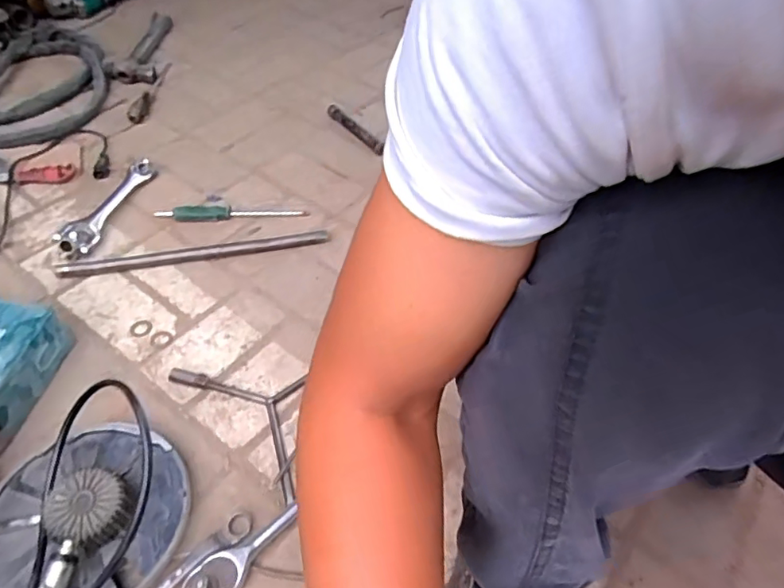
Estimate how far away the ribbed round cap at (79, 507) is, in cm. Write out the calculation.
Opposite edges: (43, 504), (128, 504)
Physical span parallel to the image plane ≈ 8.2 cm
Span in pixels = 128 - 43 = 85 px
Focal length ≈ 540 px
Depth = focal length * physical span / span in pixels = 540 * 8.2 / 85 = 52.1 cm
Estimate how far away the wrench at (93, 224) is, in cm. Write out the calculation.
Opposite edges: (62, 252), (155, 170)
Physical span parallel to the image plane ≈ 20.1 cm
Span in pixels = sqrt((155 - 62)^2 + (252 - 170)^2) = 124 px
Depth = focal length * physical span / span in pixels = 540 * 20.1 / 124 = 87.5 cm
